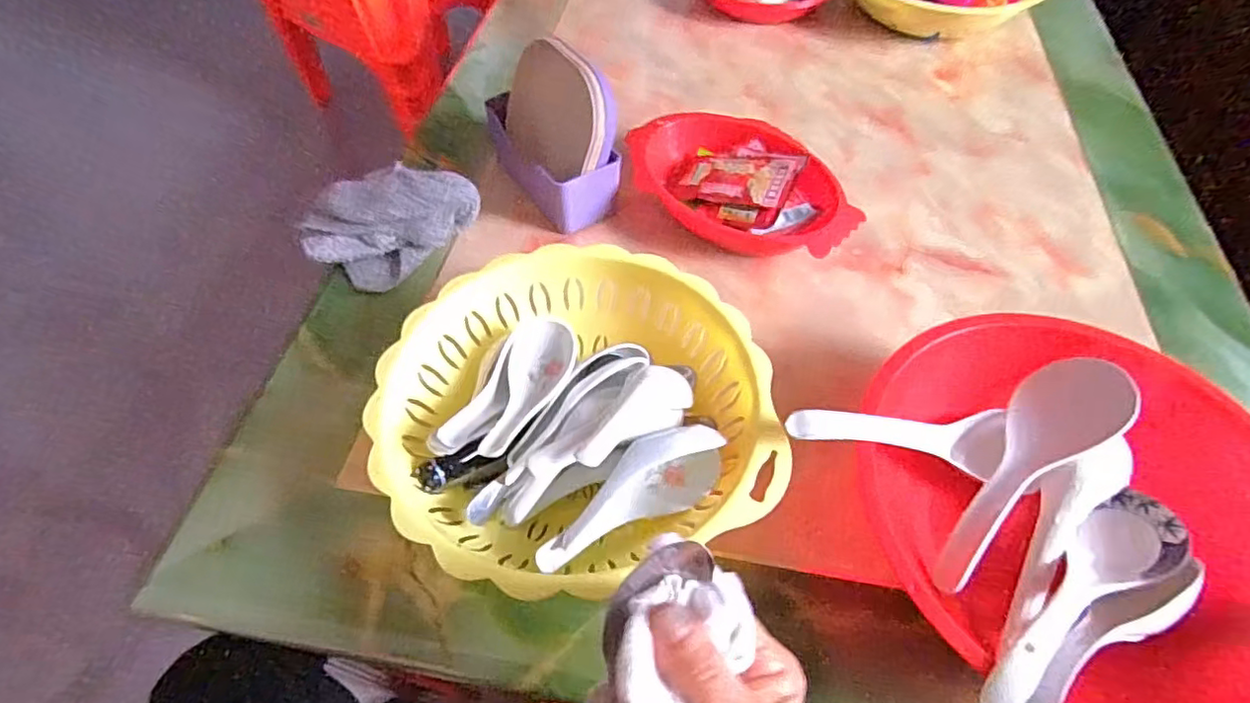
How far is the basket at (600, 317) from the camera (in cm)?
41.6
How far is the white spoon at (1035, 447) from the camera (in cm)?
38.5
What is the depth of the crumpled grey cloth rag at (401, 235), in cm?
53.2
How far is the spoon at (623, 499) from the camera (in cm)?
38.0
